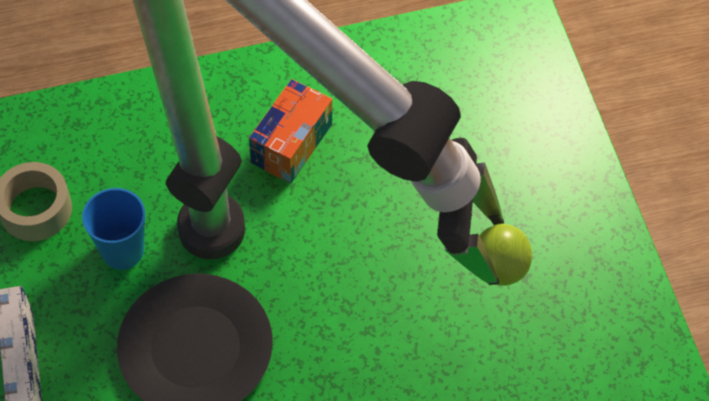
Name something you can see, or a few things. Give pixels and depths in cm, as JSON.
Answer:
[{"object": "plate", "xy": [195, 341], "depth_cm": 206.3}]

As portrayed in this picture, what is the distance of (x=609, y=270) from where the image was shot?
6.996 feet

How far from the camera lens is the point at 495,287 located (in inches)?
83.29

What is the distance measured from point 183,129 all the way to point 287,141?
11.73 inches

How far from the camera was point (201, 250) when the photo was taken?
2.103 metres

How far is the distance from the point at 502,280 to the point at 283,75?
0.651 m

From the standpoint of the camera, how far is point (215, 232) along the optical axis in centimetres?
210.0

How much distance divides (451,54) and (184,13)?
694mm

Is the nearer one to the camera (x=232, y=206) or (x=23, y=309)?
(x=23, y=309)

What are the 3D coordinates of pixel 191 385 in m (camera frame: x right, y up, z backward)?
(-0.222, -0.253, -2.030)

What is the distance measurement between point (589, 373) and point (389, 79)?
67.3 cm

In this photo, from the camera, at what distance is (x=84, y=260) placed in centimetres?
212.6

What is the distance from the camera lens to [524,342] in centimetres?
207.5

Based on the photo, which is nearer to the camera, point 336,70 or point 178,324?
point 336,70

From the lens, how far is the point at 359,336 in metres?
2.075

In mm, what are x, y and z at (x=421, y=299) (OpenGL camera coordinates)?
(95, -140, -2105)

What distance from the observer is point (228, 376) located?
203.6cm

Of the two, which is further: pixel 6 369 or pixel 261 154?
pixel 261 154
